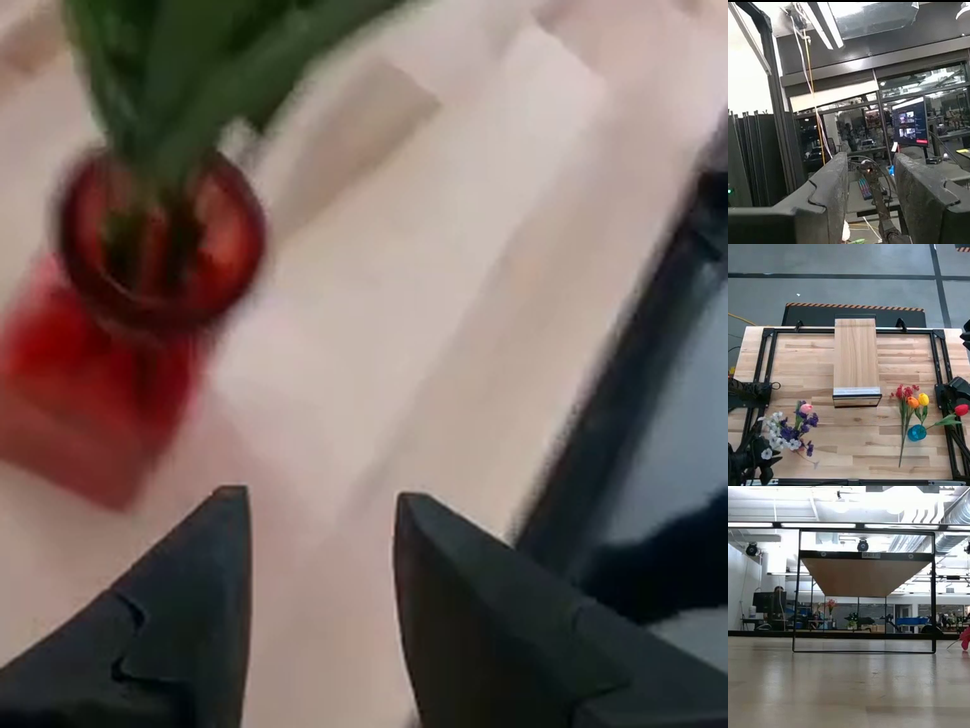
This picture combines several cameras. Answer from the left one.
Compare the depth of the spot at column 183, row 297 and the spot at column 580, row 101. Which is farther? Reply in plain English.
Checking the spot at column 183, row 297 against the spot at column 580, row 101, the farther from the camera turns out to be the spot at column 580, row 101.
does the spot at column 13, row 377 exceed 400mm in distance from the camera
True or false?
False.
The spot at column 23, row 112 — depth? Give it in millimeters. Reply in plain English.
The camera is separated from the spot at column 23, row 112 by 244mm.
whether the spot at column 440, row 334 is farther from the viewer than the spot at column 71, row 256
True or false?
True.
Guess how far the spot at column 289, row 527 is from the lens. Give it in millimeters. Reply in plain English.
The z-distance from the camera to the spot at column 289, row 527 is 238mm.
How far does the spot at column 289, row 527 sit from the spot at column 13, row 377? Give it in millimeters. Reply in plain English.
The spot at column 13, row 377 and the spot at column 289, row 527 are 101mm apart.
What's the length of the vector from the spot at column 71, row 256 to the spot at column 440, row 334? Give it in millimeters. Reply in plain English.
Between the spot at column 71, row 256 and the spot at column 440, row 334, the distance is 171mm.
